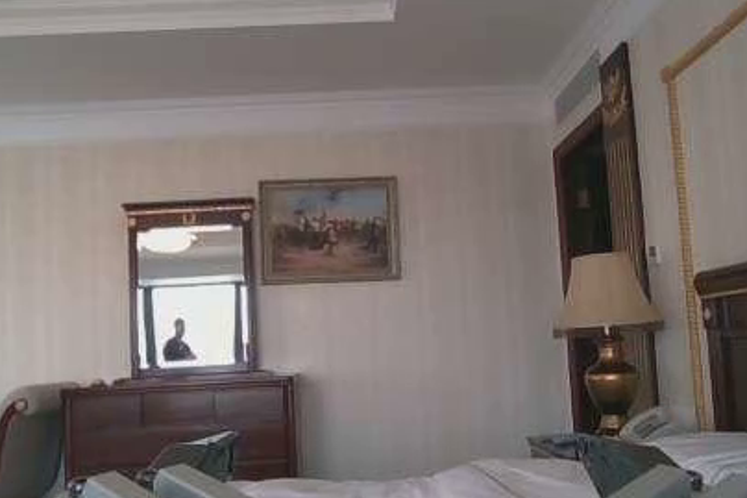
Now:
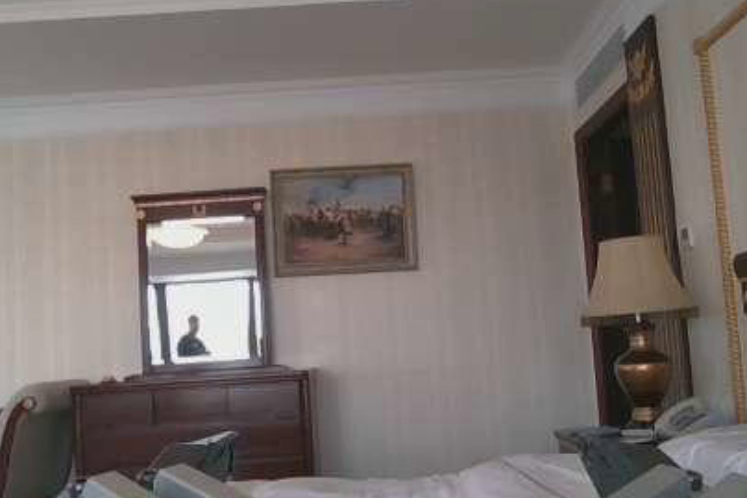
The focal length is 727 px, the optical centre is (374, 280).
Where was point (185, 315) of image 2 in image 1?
[172, 319]
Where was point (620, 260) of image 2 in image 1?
[591, 275]
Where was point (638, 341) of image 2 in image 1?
[607, 353]
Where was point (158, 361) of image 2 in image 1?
[144, 365]
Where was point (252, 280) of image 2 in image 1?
[239, 286]
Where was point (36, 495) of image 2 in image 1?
[25, 494]
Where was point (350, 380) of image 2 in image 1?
[332, 385]
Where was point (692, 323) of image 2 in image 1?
[658, 336]
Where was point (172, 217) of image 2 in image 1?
[162, 225]
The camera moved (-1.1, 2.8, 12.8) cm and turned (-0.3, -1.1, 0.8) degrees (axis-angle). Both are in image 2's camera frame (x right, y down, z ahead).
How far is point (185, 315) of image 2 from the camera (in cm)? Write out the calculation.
Match in image 1: (172, 319)
Lens distortion: small
Corrected for the turn = (172, 319) rotated by (0.3, 1.1, -0.8) degrees = (188, 318)
Shift in x = 188 - 185 = 3 px, too small to triangulate
Depth by eye ≈ 389.6 cm
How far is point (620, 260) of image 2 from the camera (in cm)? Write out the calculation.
Match in image 1: (591, 275)
Lens distortion: small
Corrected for the turn = (591, 275) rotated by (0.3, 1.1, -0.8) degrees = (606, 268)
Shift in x = 606 - 620 = -14 px
Pixels from centre = 606 - 374 = 232 px
Depth = (focal length · move right - pixels from centre · move ahead) / shift = (727 · (-1.1) - 232 · 12.8) / (-14) = (-799.7 - 2969.6) / (-14) = -3769.3 / (-14) = 269.2 cm
